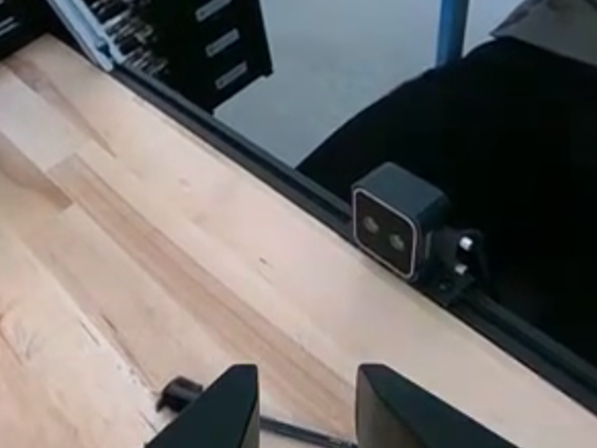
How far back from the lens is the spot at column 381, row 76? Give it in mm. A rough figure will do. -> The camera sees the spot at column 381, row 76 at a depth of 1722mm.
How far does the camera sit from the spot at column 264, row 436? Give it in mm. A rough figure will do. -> The spot at column 264, row 436 lies at roughly 315mm from the camera.
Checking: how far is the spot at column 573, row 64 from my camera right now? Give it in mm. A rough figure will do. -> From the look of it, the spot at column 573, row 64 is 654mm from the camera.
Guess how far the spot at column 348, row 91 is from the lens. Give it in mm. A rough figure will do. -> From the viewpoint of this photo, the spot at column 348, row 91 is 1703mm away.
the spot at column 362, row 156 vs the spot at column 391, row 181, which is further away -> Of the two, the spot at column 362, row 156 and the spot at column 391, row 181, the farther is the spot at column 362, row 156.
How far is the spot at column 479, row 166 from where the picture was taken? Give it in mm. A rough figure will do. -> The z-distance from the camera to the spot at column 479, row 166 is 627mm.
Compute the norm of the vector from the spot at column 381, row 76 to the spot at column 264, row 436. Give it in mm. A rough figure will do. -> In the real scene, the spot at column 381, row 76 and the spot at column 264, row 436 are separated by 1500mm, point to point.
